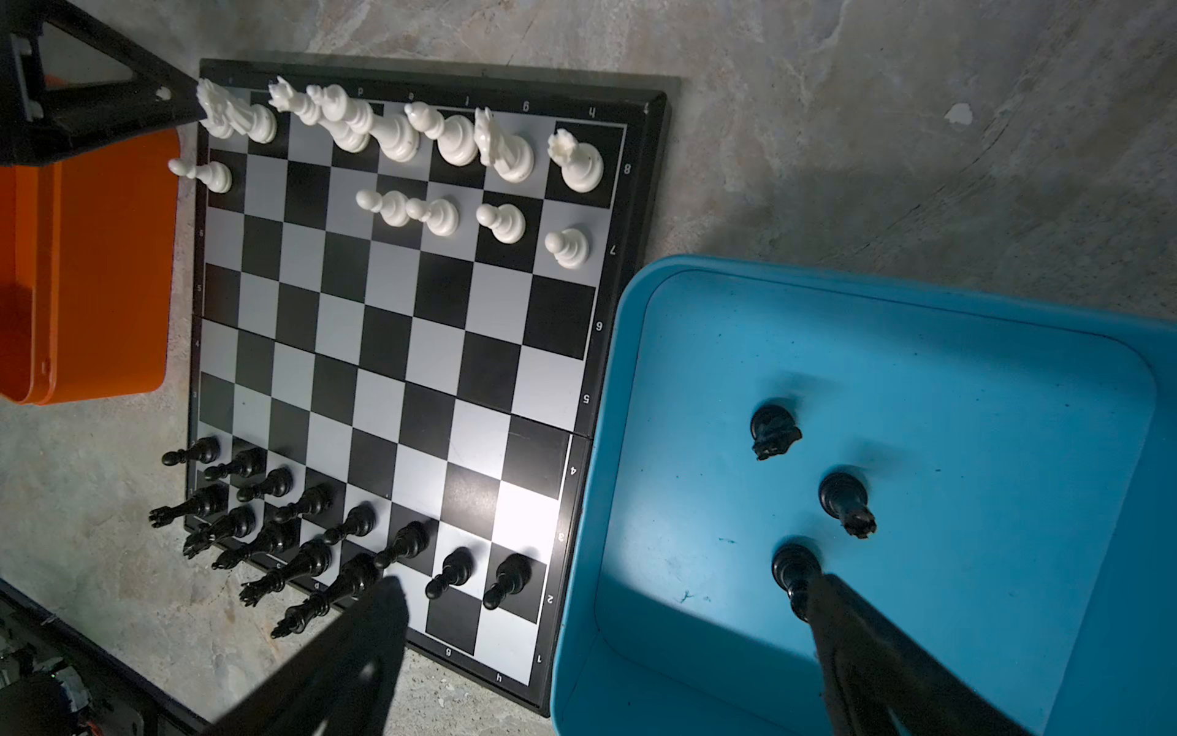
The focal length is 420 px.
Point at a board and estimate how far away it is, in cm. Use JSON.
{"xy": [398, 356], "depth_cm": 21.8}
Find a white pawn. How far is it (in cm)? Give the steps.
Pixel: (504, 221)
Edge pixels: (486, 204), (521, 236)
Size in pixels = sqrt((521 - 486)**2 + (236 - 204)**2) = 47 px
Physical size ~ 2.1 cm
Depth = focal length * physical size / size in pixels = 420 * 2.1 / 47 = 18.8 cm
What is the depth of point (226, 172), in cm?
23.9
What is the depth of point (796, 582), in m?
0.17
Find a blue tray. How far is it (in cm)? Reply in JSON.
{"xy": [999, 410], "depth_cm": 15.7}
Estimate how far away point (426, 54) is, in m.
0.22
